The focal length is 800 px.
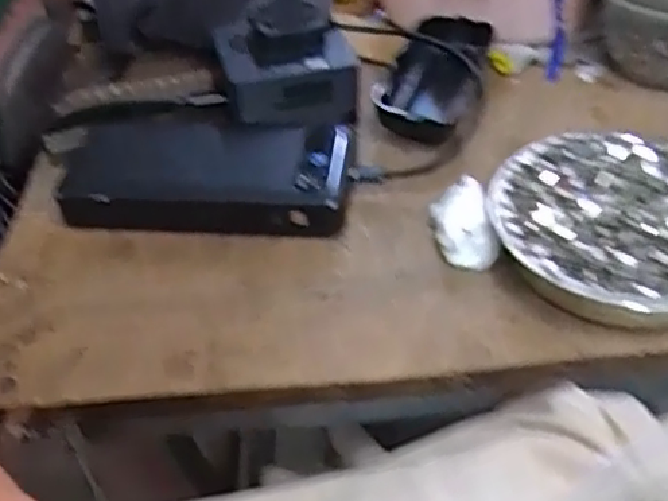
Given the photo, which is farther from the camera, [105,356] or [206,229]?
[206,229]

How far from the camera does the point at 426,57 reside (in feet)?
1.66

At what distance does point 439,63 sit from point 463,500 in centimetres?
28.7

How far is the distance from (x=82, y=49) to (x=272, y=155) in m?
0.24

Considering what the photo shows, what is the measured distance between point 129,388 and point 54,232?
0.412 ft

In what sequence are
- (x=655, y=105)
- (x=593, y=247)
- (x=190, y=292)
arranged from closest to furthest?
1. (x=593, y=247)
2. (x=190, y=292)
3. (x=655, y=105)

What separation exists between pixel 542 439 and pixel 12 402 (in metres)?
0.23

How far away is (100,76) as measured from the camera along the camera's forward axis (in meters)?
0.53

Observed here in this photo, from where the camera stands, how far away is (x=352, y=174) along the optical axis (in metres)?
0.42

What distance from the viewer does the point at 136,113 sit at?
47.8 centimetres

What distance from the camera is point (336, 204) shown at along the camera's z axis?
1.314ft

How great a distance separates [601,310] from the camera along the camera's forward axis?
13.84 inches

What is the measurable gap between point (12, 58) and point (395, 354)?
0.40 meters

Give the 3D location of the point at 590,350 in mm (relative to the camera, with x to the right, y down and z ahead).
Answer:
(112, 44, 349)

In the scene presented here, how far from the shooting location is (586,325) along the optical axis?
0.35m

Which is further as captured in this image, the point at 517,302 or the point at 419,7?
the point at 419,7

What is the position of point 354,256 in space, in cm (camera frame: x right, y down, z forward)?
(1.1, 0.3, 40.5)

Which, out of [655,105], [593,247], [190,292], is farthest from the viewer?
[655,105]

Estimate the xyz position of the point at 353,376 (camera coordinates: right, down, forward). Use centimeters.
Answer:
(0.8, 5.4, 34.6)

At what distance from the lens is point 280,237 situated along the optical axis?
1.360ft

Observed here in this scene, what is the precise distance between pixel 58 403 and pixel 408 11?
32.7cm

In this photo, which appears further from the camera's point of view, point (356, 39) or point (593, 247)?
point (356, 39)

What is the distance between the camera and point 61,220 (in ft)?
1.44
